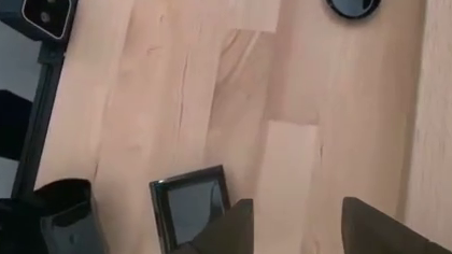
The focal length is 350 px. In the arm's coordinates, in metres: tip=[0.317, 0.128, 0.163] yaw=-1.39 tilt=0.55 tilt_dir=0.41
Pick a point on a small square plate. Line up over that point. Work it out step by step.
Small square plate: pixel (193, 207)
Spot straight below the gripper: (310, 214)
Gap right in the picture ≈ -0.092 m
Gap up in the picture ≈ 0.005 m
Picture right, in the arm's axes = (cos(yaw), sin(yaw)) = (cos(-1.39), sin(-1.39)) = (0.180, -0.984)
Picture up, in the arm's axes = (-sin(yaw), cos(yaw)) = (0.984, 0.180)
Move = gap right × picture right + gap up × picture up = -0.092 × (0.180, -0.984) + 0.005 × (0.984, 0.180) = (-0.012, 0.091) m
Goal = tip + move = (0.317, 0.128) + (-0.012, 0.091) = (0.305, 0.219) m
Distance to move = √((-0.012)² + 0.091²) = 0.092 m
Already lined up (within 0.02 m)? 0.092 ≥ 0.02, so no
